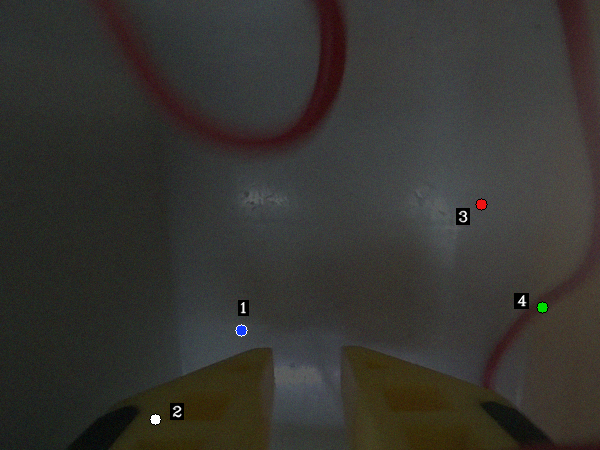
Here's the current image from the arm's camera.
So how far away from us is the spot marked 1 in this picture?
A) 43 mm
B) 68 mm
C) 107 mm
C
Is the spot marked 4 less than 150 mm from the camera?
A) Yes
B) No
A
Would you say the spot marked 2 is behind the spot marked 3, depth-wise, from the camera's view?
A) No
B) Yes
A
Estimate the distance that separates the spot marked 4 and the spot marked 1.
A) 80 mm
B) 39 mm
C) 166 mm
A
